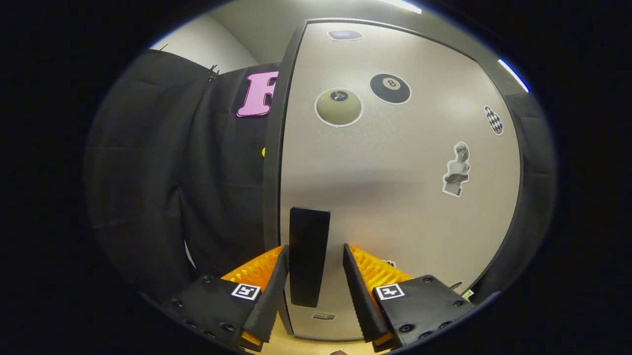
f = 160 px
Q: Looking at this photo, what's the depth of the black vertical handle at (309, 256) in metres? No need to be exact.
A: 0.12 metres
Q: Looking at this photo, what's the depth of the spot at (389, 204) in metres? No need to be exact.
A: 0.12 metres
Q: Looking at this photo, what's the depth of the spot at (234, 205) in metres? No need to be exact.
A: 0.64 metres
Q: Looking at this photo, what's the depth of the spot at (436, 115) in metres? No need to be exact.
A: 0.11 metres
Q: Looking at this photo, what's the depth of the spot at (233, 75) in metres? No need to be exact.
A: 0.67 metres
